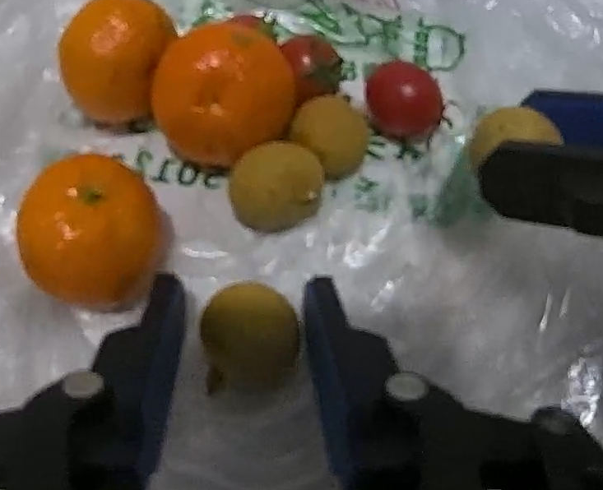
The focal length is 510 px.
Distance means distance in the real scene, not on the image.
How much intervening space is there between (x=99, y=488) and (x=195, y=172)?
4.49 inches

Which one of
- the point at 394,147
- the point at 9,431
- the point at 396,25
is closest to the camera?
the point at 9,431

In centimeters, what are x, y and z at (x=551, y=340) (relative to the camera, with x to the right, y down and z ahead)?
(7.5, 3.1, 13.7)

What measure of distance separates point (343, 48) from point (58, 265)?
147 millimetres

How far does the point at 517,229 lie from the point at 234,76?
0.103m

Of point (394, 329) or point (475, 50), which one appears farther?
point (475, 50)

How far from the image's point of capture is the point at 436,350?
5.33 inches

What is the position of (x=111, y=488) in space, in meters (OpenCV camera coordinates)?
(-0.028, 0.040, 0.069)

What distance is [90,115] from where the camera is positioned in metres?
0.157

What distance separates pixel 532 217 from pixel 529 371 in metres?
0.053

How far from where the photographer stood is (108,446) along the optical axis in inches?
2.77

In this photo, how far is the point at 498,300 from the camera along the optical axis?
0.144 meters

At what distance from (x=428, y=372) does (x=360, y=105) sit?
0.336 feet

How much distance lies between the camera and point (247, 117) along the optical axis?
0.460ft

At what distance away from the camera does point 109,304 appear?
125 millimetres

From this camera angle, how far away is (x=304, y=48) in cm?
16.2

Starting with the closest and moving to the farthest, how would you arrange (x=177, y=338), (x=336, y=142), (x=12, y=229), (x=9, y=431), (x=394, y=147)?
(x=9, y=431), (x=177, y=338), (x=12, y=229), (x=336, y=142), (x=394, y=147)

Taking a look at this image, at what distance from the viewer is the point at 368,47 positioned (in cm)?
20.1

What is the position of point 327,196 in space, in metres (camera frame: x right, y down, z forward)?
(0.008, -0.015, 0.161)

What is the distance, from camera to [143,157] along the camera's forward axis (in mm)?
165

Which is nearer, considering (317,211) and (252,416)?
(252,416)

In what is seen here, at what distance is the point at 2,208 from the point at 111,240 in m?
0.047

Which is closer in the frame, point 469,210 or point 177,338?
point 177,338
